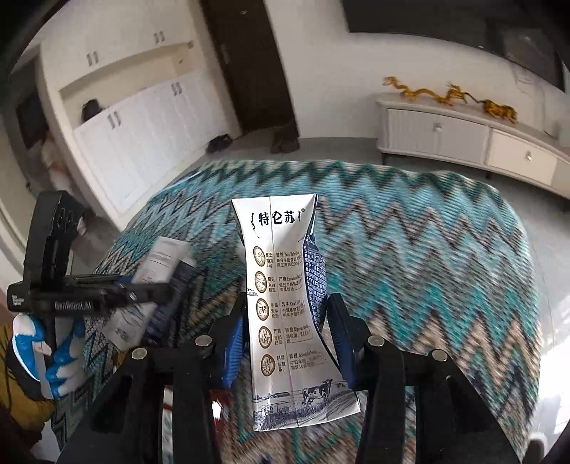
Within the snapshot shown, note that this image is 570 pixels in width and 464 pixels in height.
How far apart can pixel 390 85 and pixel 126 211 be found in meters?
2.108

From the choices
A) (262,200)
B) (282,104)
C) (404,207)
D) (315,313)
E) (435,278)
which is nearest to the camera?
(315,313)

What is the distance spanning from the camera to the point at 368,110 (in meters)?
1.127

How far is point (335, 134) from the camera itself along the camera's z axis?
1377 mm

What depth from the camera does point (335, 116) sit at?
126.8 centimetres

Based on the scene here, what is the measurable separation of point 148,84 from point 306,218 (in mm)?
2453

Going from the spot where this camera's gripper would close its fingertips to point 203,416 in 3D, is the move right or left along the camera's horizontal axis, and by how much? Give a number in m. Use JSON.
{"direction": "left", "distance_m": 0.023}

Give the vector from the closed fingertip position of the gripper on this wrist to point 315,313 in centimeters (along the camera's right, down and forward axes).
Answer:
(1.1, -0.4, -3.1)

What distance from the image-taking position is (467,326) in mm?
118

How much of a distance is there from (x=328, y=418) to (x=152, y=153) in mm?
2108

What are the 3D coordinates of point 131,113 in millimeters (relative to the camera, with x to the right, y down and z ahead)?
(-1307, -1069, 1222)

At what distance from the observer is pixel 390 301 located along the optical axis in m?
0.156

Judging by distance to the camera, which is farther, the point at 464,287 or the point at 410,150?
the point at 410,150

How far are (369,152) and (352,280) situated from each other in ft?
4.194

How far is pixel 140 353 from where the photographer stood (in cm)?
5.9

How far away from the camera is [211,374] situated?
63 millimetres

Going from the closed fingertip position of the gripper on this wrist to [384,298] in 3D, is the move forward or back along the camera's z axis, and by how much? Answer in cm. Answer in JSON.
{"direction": "forward", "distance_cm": 3.0}

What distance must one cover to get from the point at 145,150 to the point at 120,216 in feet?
1.977

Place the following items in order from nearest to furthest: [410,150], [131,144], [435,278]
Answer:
[435,278] → [410,150] → [131,144]

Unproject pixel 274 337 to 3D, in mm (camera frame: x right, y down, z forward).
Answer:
(-7, 41, 90)

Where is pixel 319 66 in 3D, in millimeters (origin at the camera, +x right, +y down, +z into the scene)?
(190, -1105, 1040)

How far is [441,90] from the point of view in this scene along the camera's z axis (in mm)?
791

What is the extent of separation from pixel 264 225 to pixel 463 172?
137.0 centimetres

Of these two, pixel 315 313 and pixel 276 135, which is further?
pixel 276 135

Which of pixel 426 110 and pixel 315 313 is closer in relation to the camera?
pixel 315 313

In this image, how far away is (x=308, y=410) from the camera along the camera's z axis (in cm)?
7.8

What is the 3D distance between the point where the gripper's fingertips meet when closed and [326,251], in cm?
8.9
